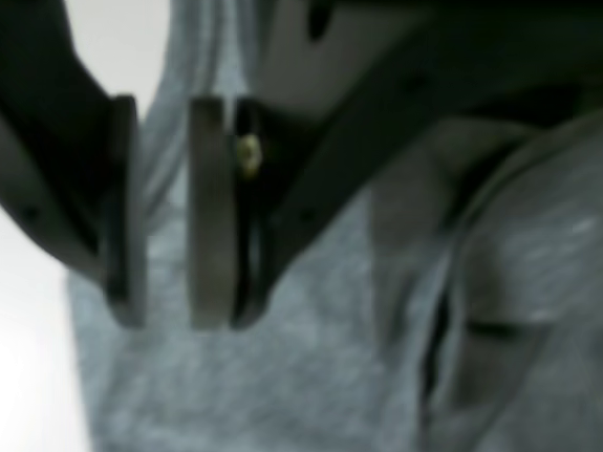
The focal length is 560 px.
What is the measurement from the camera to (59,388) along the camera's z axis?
215mm

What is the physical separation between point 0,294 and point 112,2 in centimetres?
13.6

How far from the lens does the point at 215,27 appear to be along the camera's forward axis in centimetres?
22.4

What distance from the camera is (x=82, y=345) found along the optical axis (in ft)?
0.714

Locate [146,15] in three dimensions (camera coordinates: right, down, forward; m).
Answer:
(-0.065, -0.090, 0.235)

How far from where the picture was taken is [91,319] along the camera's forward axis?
21.9cm

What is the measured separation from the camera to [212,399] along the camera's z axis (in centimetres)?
21.4

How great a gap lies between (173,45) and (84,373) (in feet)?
0.464

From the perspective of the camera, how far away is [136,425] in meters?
0.212

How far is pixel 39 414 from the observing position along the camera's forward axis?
21.3cm

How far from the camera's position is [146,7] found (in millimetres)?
235

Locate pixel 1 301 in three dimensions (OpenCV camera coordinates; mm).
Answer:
(-126, 32, 218)

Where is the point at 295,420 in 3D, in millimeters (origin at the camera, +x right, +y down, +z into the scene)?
(-2, 72, 211)

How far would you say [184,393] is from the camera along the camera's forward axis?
215mm
